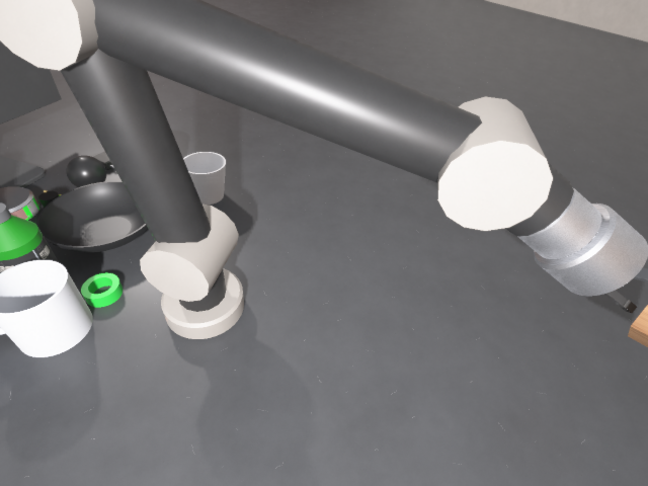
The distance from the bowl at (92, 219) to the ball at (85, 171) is 10 cm.
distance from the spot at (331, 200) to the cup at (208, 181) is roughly 25 cm
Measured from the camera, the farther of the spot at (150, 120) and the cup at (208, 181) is the cup at (208, 181).
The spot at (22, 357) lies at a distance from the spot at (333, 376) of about 40 cm.
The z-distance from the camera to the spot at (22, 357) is 46 cm.
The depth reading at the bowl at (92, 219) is 66 cm.
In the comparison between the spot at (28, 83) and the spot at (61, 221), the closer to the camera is the spot at (61, 221).
